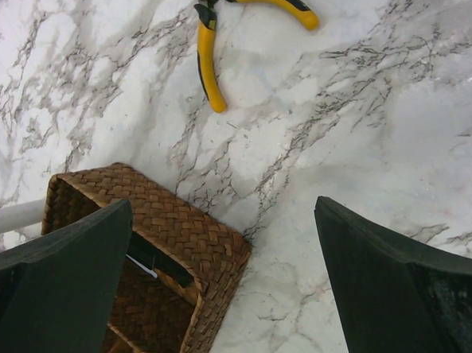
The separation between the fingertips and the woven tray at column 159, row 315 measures 22.2 cm.
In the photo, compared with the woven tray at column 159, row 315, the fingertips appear higher.
